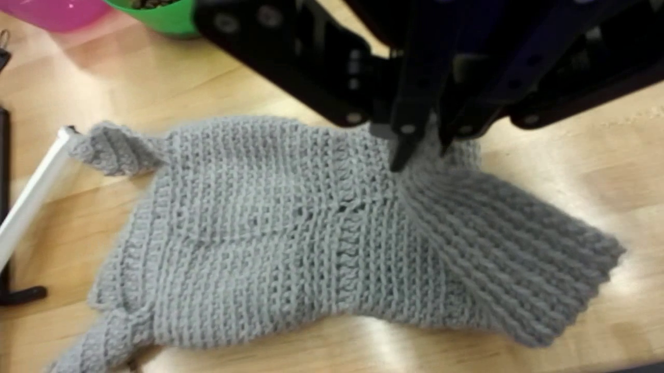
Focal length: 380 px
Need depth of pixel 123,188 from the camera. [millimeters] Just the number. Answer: 220
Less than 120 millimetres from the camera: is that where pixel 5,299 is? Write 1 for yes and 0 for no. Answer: 0
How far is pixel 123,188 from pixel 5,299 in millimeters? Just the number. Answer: 88
